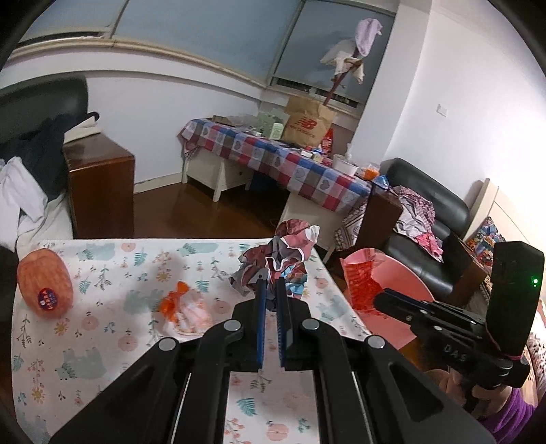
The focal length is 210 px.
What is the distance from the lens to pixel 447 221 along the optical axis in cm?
115.2

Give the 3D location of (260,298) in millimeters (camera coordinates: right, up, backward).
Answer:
(-6, -33, -100)

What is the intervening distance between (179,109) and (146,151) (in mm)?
365

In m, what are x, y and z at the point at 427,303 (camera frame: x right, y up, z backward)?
(0.151, -0.069, -0.154)

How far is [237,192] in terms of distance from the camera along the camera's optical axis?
68.40 inches

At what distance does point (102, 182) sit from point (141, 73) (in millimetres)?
945

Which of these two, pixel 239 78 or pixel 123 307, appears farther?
pixel 239 78

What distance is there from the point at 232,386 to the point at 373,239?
1.012m

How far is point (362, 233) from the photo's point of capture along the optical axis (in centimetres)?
102.1

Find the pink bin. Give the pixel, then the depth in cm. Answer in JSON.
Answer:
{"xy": [403, 277], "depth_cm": 44.7}

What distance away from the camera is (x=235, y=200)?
5.285 feet

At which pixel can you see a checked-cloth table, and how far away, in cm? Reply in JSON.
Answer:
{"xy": [280, 160], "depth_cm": 113.0}

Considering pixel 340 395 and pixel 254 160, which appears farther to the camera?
pixel 254 160

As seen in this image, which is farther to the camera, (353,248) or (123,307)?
(353,248)

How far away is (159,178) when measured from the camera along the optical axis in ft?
4.500

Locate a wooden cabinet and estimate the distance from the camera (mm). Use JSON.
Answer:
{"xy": [99, 191], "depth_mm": 359}

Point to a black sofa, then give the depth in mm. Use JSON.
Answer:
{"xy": [449, 203], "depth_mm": 1136}

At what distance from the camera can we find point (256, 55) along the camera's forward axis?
135.5 centimetres

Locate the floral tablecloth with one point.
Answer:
(102,341)

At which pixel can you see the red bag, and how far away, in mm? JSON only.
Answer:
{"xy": [358, 283], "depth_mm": 186}

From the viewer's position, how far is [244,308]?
0.094m

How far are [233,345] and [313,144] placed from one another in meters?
1.520

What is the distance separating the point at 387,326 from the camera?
29.8cm
